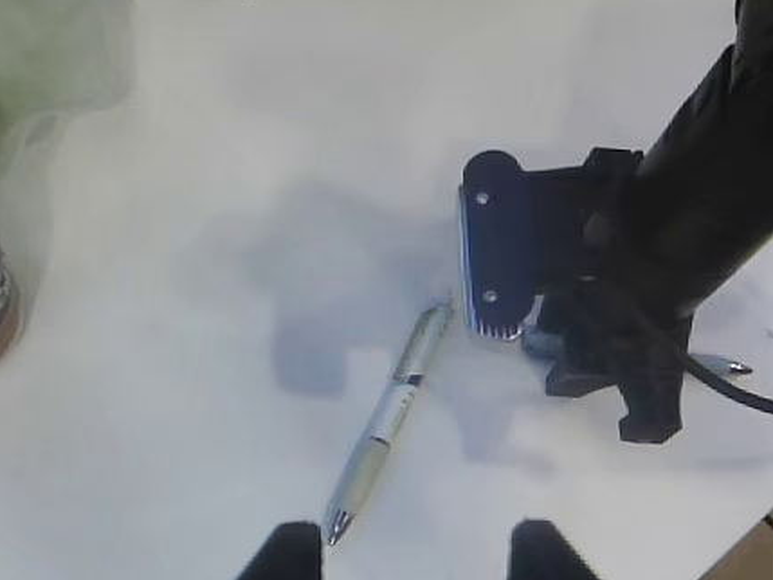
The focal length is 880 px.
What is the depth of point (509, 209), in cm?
35.2
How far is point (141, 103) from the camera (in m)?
0.47
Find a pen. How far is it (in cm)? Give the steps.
Pixel: (373, 449)
Opposite edges: (328, 541), (444, 305)
Size in pixels = √((444 - 328)² + (541 - 305)²) = 263 px
Actual size ≈ 13.5 cm
Depth = focal length × actual size / size in pixels = 880 × 13.5 / 263 = 45.2 cm
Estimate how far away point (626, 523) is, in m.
0.46
